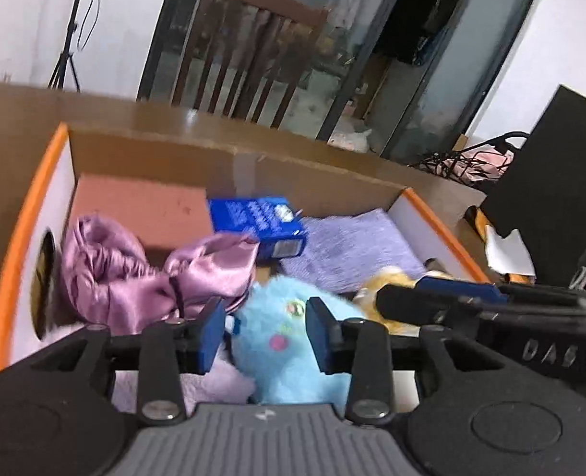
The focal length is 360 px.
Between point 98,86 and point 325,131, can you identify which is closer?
point 98,86

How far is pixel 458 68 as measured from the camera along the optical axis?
2.15 m

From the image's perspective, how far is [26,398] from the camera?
0.164 ft

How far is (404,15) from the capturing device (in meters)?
2.23

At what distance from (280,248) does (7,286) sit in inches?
7.88

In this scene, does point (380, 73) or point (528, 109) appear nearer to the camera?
point (528, 109)

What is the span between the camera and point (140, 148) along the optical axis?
0.24 m

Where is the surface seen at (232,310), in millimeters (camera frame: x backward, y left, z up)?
(-190, 32, -39)

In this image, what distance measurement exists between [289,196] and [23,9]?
1490 millimetres

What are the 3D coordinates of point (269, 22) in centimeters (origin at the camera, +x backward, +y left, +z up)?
(-102.2, 6.6, 70.4)

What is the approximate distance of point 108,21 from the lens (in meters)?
1.27

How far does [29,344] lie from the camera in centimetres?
11.3

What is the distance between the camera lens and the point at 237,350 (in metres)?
0.18

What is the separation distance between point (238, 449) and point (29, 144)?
357mm

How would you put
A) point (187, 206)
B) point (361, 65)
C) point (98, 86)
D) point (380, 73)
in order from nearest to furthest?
point (187, 206)
point (98, 86)
point (361, 65)
point (380, 73)

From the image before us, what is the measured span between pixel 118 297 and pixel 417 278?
0.808ft

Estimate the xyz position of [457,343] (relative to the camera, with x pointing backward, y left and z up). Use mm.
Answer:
(-92, -47, -30)

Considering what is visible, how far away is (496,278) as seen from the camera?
0.48 meters

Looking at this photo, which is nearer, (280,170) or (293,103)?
(280,170)

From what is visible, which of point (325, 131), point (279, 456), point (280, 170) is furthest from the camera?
point (325, 131)

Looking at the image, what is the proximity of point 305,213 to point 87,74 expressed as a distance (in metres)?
1.66

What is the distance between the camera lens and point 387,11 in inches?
69.04

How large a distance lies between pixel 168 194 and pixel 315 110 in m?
2.06
